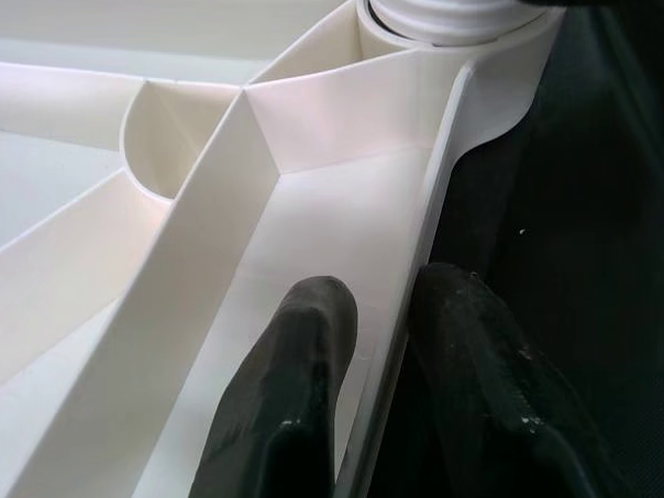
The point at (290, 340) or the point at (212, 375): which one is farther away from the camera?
point at (212, 375)

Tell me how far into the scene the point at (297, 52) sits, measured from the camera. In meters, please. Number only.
0.155

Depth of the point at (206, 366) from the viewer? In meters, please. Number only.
0.132

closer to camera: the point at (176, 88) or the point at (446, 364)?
point at (446, 364)

